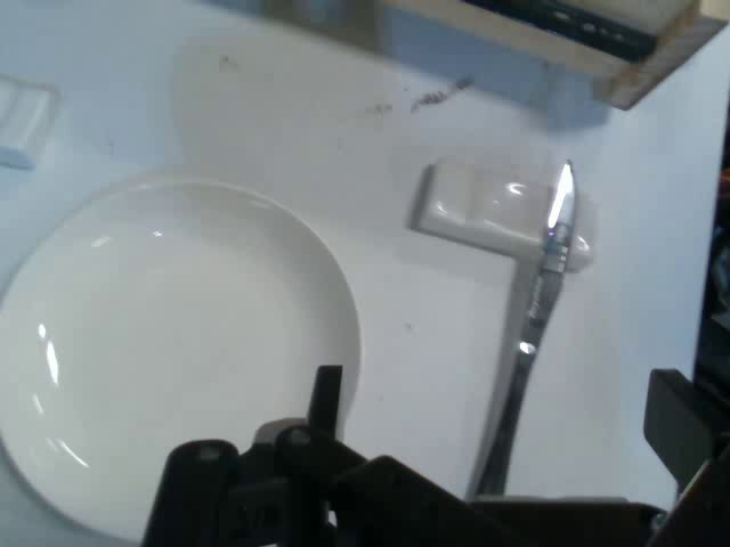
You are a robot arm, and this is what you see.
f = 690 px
- the spot at column 229, row 384 z distance from camera: 37.5 centimetres
- the spot at column 196, row 384 range from camera: 37.3 centimetres
- the spot at column 465, row 339 camera depth: 40.1 centimetres
- sensor-to-spot at column 642, row 463 distance: 39.8 centimetres
- closer one (the spot at column 457, row 161, the spot at column 18, row 458): the spot at column 18, row 458
